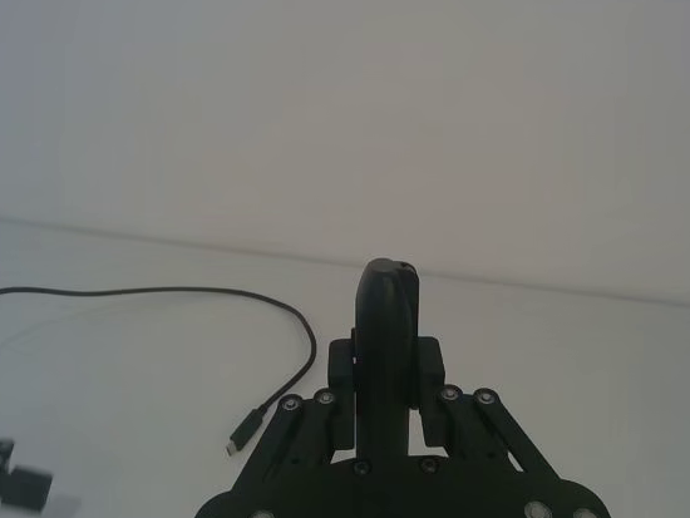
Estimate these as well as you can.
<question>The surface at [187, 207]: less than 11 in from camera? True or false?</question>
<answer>False.</answer>
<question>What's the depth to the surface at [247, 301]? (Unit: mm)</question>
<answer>481 mm.</answer>
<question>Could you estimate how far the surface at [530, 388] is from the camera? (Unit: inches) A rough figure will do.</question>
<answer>14 in.</answer>
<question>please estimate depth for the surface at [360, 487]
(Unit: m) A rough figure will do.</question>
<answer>0.11 m.</answer>
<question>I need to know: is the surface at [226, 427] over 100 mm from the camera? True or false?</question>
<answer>True.</answer>
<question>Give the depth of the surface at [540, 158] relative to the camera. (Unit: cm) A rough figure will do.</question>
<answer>47 cm.</answer>
